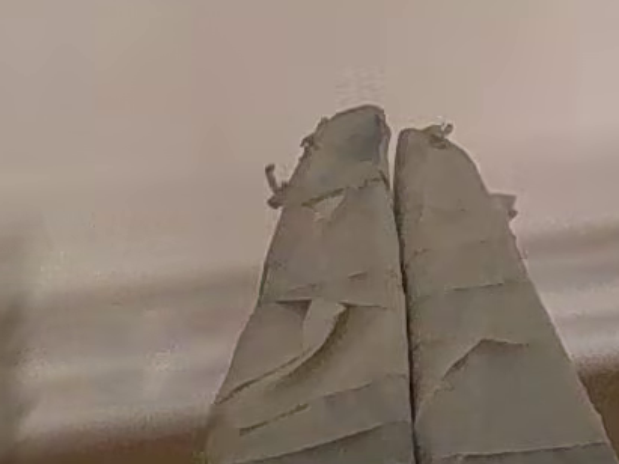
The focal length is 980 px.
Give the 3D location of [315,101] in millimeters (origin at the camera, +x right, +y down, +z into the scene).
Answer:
(2, -44, 329)

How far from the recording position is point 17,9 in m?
0.326

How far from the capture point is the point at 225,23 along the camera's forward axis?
1.083ft

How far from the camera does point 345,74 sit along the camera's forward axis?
331 millimetres

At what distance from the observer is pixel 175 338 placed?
77.5 centimetres

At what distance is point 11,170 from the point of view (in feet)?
1.048

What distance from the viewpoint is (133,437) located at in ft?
2.763

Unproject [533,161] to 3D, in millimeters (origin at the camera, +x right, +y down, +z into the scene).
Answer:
(77, -24, 338)

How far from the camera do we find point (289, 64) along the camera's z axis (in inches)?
12.99

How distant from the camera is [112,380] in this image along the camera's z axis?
78.4 centimetres

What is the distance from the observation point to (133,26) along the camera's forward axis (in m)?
0.328

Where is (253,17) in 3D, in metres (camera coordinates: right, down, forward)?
(-0.019, -0.073, 0.331)
